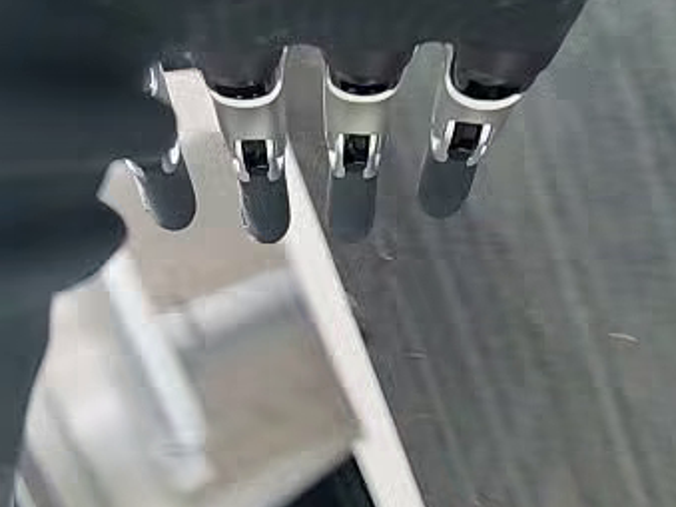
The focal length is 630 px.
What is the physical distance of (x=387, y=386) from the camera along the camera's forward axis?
3.410 feet

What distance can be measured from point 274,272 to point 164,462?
0.958ft

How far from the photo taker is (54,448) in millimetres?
598

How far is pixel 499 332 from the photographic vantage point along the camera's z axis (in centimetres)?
88.3

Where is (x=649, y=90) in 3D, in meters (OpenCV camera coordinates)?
(0.322, -0.165, 0.707)

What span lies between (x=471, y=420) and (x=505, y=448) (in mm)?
62

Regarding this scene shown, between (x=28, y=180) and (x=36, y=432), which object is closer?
(x=28, y=180)

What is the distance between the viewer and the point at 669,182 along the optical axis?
2.326 ft

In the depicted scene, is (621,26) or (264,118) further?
(621,26)

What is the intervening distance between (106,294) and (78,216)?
65.5cm

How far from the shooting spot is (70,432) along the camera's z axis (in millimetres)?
614

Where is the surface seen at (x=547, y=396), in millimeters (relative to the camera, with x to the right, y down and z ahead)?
(279, 194, 852)

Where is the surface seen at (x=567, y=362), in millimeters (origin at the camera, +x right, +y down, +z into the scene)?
(293, 143, 825)

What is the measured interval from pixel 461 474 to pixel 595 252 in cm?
41.4

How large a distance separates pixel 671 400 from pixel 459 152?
723mm

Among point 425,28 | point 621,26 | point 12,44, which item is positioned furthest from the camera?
point 621,26

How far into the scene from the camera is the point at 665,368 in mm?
745

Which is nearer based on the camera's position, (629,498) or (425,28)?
(425,28)

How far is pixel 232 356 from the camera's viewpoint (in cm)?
77.1

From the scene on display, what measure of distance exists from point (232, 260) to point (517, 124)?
1.280ft

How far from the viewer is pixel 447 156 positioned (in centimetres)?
15.3

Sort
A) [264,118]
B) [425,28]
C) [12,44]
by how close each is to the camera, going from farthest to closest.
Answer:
[264,118] → [425,28] → [12,44]

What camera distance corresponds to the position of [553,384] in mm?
844
